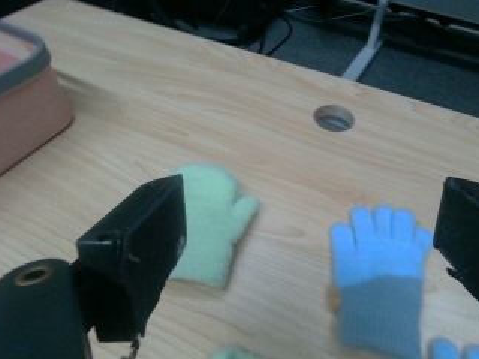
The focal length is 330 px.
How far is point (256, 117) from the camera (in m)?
0.392
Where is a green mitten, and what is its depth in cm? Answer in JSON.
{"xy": [219, 211], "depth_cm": 28.0}
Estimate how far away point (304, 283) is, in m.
0.265
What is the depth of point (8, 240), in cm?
27.8
